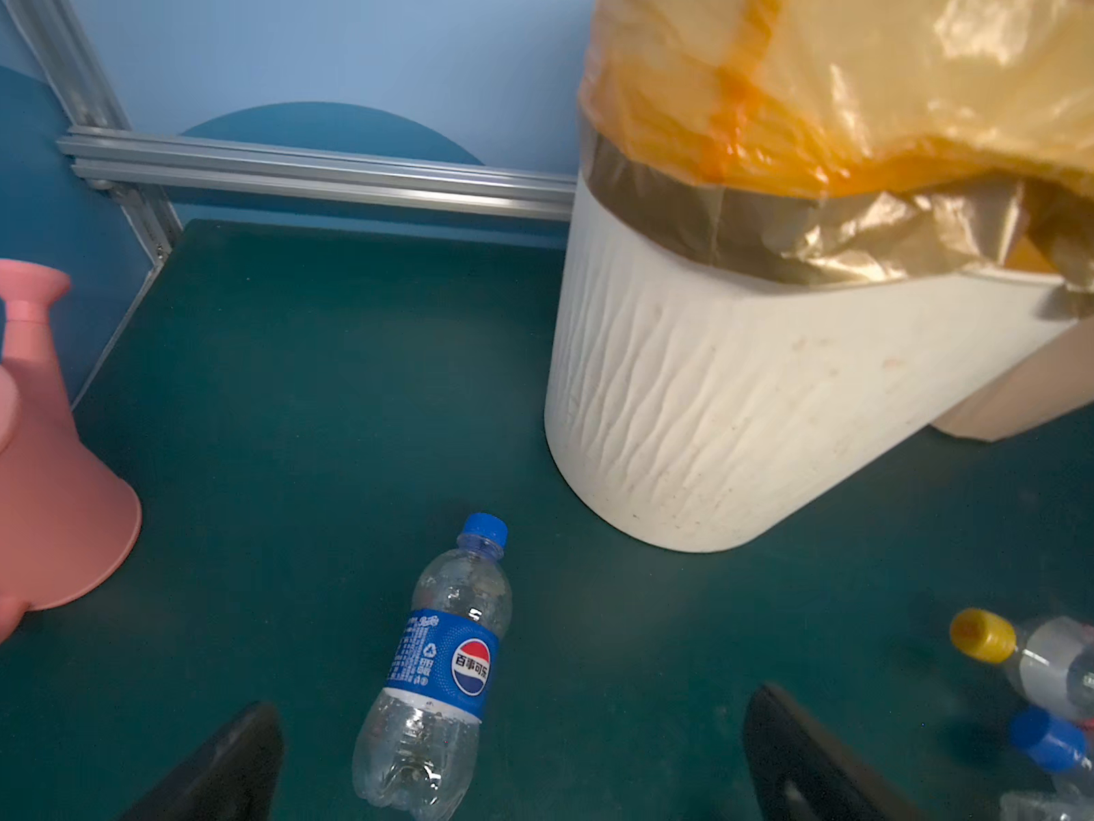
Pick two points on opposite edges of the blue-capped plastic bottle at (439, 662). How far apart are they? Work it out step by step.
Physical size ≈ 5.3 cm
Endpoints: (398, 647), (490, 681)
Size in pixels = √((490 − 398)² + (681 − 647)²) = 98 px
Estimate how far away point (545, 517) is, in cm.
35.6
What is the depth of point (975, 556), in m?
0.385
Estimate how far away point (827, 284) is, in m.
0.152
